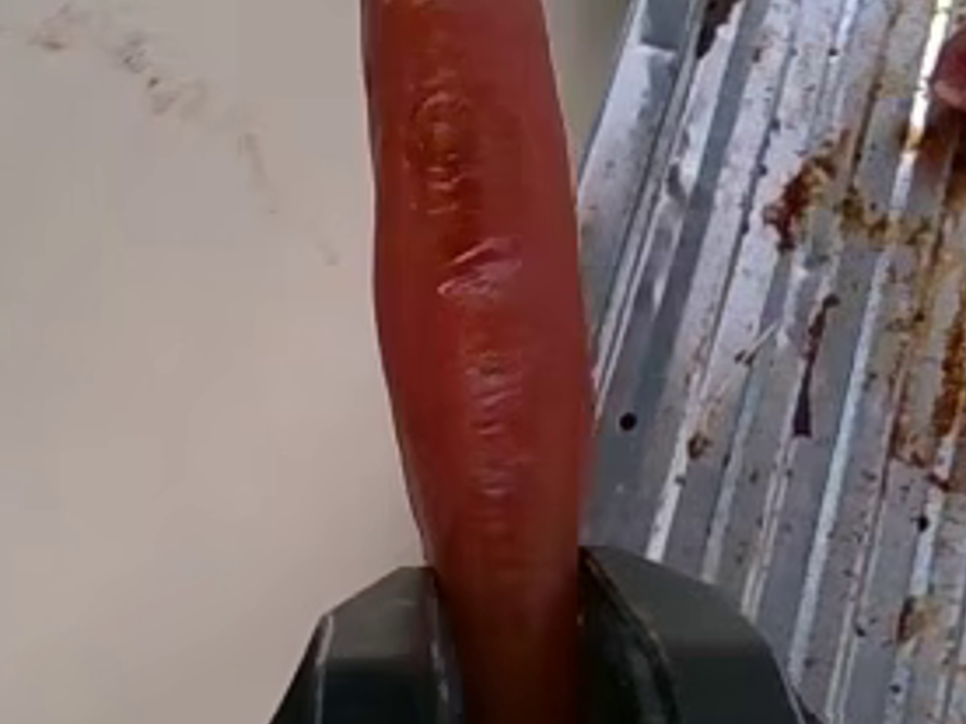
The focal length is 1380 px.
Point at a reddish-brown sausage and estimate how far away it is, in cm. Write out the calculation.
Position in the image: (477, 271)
Opposite edges: (404, 467), (585, 451)
Span in the image = √((585 - 404)² + (467 - 451)²) = 182 px
Physical span ≈ 1.2 cm
Depth = focal length · physical span / span in the image = 1380 · 1.2 / 182 = 9.1 cm
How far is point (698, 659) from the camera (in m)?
0.075
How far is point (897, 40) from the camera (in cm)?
19.3
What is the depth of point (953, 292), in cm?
18.3
